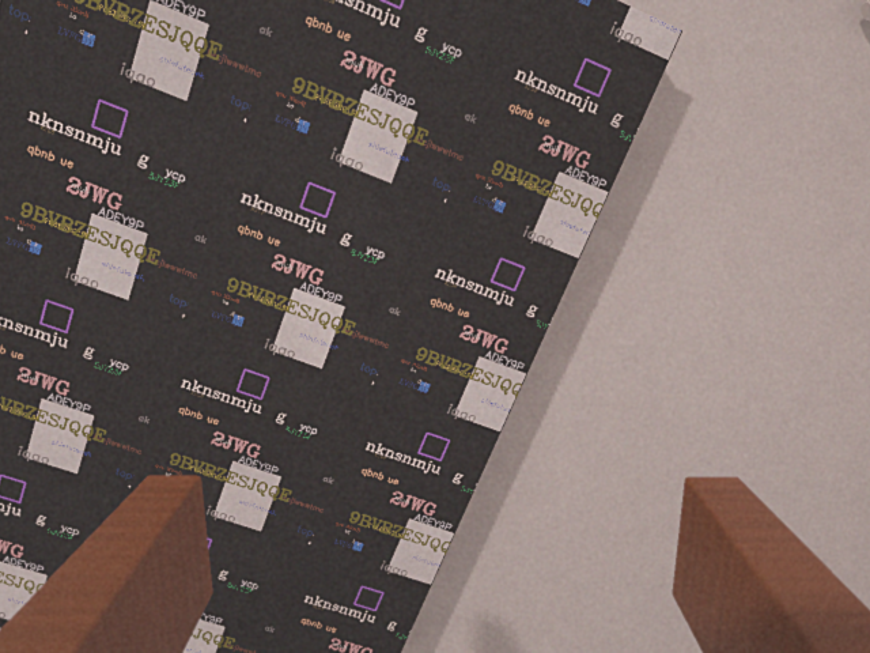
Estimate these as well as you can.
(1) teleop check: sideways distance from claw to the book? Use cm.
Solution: Left by 5.3 cm
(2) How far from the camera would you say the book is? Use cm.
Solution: ~19.1 cm
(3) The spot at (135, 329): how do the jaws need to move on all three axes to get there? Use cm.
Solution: Left by 8.7 cm, up by 1.0 cm and forward by 8.8 cm
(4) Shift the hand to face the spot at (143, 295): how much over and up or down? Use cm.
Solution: Left by 8.4 cm and up by 2.0 cm
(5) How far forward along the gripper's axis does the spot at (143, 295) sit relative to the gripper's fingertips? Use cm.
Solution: ~8.8 cm
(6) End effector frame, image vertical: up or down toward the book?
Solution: Up
